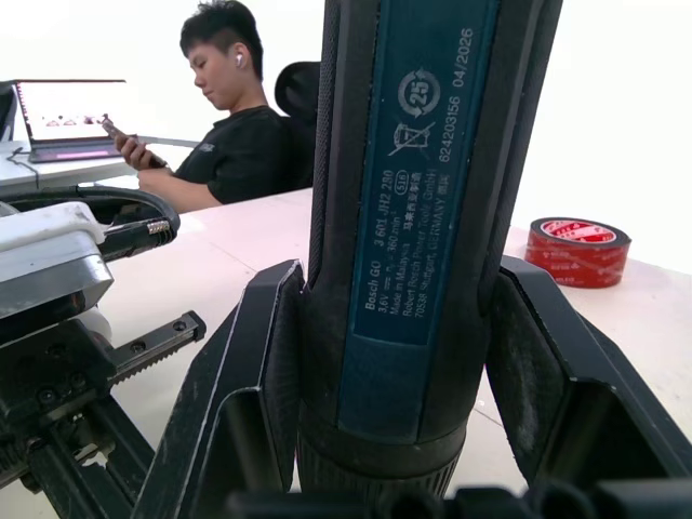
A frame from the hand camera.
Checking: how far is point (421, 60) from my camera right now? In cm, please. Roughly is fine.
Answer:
6 centimeters, roughly.
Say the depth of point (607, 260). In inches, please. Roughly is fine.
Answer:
Estimated at 17 inches.
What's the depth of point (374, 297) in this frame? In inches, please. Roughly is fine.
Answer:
Around 3 inches.
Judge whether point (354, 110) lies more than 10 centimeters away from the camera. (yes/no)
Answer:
No
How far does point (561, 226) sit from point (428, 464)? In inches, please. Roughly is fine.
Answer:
That's roughly 19 inches.
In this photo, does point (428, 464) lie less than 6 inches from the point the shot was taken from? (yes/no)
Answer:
Yes
